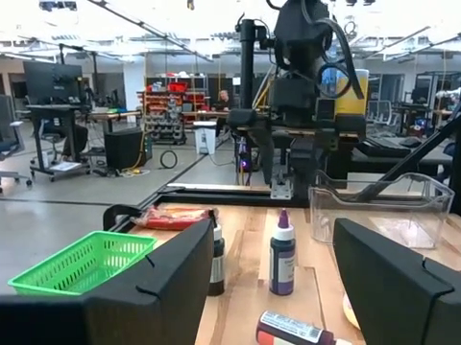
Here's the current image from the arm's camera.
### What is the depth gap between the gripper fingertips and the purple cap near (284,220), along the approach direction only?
27.6 cm

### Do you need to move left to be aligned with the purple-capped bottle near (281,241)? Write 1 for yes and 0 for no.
0

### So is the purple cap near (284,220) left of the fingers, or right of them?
right

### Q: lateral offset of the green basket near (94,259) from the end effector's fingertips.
24.3 cm left

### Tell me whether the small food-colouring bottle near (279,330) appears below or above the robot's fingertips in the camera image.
below

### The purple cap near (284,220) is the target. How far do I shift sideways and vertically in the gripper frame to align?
3.8 cm right, 14.5 cm down

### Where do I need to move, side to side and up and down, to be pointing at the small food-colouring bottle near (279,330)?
2.2 cm right, 20.3 cm down

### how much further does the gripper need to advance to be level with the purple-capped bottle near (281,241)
25.8 cm

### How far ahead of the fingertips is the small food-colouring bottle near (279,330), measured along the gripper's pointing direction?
14.9 cm

